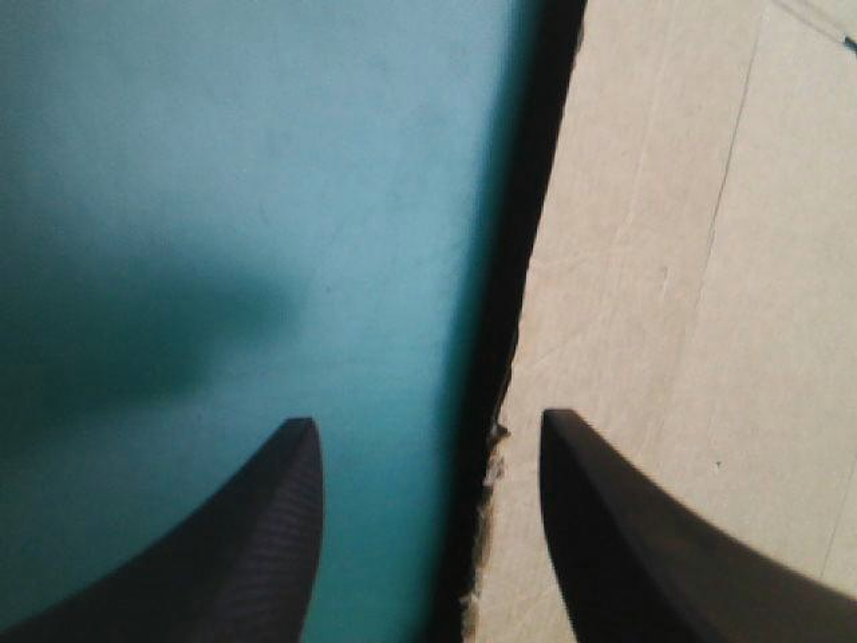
Measured left/right from the fingertips, the board at (683,268) sits 3.5 inches right.
Moving straight along its axis, the tool tip reaches the level of the board at (683,268) after 4.5 inches.
